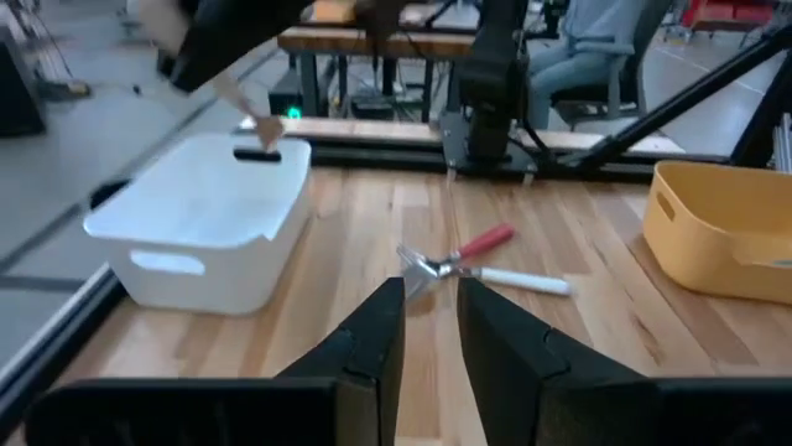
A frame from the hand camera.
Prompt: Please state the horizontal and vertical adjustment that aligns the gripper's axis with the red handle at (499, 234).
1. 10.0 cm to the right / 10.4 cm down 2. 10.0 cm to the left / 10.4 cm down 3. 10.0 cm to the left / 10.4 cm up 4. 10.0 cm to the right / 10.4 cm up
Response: 1. 10.0 cm to the right / 10.4 cm down

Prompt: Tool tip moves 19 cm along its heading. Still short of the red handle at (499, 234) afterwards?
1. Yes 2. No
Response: 1. Yes

